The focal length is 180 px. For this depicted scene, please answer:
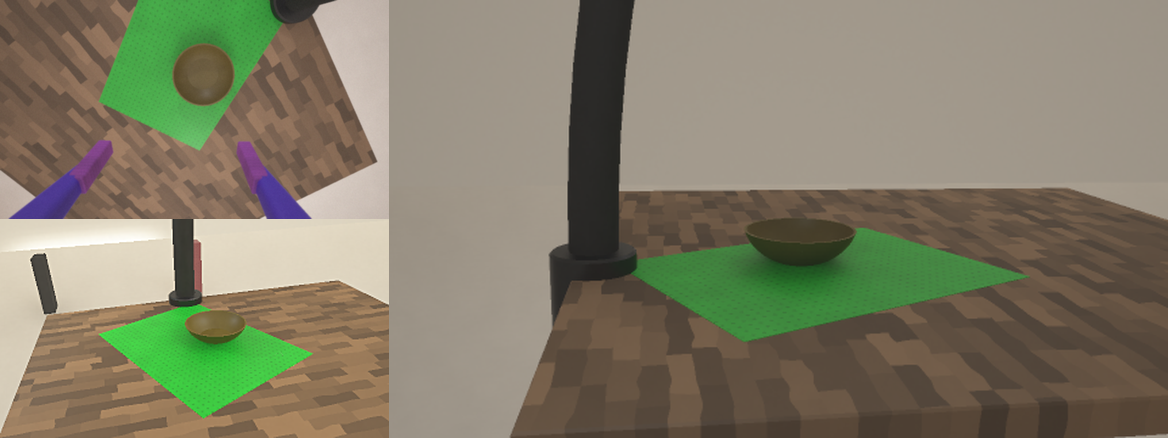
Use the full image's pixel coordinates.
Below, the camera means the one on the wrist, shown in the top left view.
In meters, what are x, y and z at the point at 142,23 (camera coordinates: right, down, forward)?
(-0.105, -0.173, 0.362)

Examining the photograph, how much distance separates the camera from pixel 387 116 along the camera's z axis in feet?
3.769

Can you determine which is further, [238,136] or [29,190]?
[29,190]

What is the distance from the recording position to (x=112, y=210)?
532mm

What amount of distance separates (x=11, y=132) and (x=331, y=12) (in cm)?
140.1

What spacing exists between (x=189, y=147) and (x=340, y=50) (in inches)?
42.98

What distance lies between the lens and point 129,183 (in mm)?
498

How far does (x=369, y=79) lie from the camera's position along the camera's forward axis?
1069mm

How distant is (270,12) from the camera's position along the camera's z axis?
35.5cm

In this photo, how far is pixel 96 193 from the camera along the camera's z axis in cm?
51.0

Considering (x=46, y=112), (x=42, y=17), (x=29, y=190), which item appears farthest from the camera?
(x=29, y=190)

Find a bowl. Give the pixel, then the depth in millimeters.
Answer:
(203, 74), 392 millimeters

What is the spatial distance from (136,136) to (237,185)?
0.999 ft

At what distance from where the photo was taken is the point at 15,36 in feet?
1.218

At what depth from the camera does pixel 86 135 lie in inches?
17.65

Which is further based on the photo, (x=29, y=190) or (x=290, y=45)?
(x=29, y=190)

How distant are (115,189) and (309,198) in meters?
1.480

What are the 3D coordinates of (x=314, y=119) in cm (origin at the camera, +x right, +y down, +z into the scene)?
(28.9, 2.4, 43.2)
